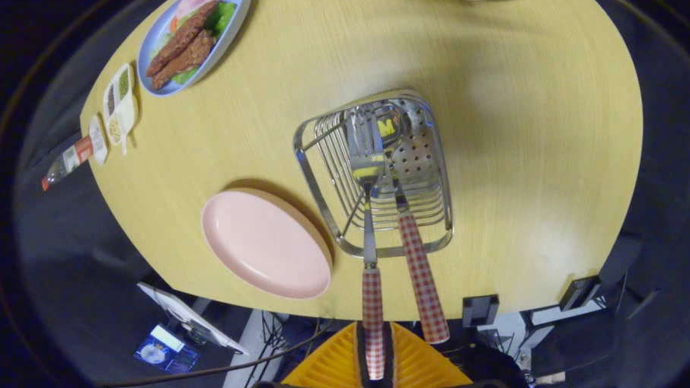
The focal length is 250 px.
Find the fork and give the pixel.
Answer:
[372, 299]

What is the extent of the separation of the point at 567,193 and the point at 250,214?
36.4 cm

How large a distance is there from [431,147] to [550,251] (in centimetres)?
21.2

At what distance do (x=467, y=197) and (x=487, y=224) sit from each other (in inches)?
1.78

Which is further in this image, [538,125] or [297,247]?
[297,247]

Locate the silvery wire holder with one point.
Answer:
[378, 168]

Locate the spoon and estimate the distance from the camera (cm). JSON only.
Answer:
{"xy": [420, 268], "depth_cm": 11.8}

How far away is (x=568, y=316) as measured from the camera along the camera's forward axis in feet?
1.637

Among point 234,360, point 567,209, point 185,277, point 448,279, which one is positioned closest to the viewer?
point 567,209

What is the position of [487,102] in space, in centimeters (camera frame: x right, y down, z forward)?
(11.1, -9.1, 16.4)

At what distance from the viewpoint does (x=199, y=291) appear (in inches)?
22.00

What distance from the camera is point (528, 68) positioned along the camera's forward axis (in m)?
0.133

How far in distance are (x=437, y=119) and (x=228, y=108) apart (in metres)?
0.215

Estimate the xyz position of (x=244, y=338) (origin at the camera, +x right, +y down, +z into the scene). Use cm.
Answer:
(-87.7, 127.7, 152.6)

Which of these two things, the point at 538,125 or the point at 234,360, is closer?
the point at 538,125

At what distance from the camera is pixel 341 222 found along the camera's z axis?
26.9 centimetres

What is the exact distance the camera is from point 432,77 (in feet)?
0.551

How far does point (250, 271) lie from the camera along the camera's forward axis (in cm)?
35.8

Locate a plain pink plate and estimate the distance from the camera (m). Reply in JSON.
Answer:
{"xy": [265, 242], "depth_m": 0.317}

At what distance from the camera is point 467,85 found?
6.38 inches

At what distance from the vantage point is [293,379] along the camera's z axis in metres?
0.070
